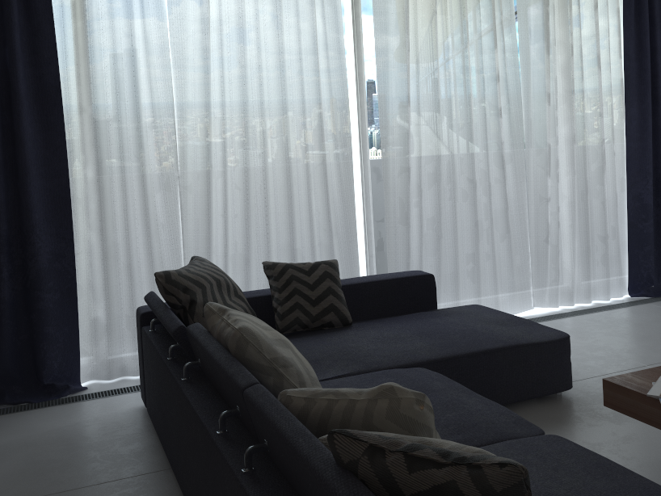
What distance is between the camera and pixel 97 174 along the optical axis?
12.9ft

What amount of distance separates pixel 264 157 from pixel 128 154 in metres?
0.80

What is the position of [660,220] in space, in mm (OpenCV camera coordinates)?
(2527, -209, 5476)

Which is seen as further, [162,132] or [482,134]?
[482,134]

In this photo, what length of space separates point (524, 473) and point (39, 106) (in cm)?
337

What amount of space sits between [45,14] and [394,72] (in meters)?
2.12

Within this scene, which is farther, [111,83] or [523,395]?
[111,83]

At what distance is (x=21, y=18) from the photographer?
368cm

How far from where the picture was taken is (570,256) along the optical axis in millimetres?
5169

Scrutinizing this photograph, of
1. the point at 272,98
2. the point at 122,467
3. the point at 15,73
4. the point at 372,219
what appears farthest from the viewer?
the point at 372,219

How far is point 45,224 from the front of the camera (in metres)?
3.83

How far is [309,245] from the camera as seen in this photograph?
4471 mm

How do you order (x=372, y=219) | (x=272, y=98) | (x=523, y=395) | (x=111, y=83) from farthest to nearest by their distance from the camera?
(x=372, y=219) → (x=272, y=98) → (x=111, y=83) → (x=523, y=395)

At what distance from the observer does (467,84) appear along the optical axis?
4683mm

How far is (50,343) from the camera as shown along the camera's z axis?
3.90 metres

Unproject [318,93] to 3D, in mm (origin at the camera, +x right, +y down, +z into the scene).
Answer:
(-73, -955, 4345)

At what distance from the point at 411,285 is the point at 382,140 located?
3.37 feet

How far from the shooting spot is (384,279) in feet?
13.0

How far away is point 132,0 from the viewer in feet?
12.8

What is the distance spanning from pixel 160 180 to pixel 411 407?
275 centimetres

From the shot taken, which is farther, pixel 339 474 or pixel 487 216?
pixel 487 216

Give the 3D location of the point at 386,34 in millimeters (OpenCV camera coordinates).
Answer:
(361, -1368, 4465)

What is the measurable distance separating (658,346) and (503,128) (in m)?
1.70
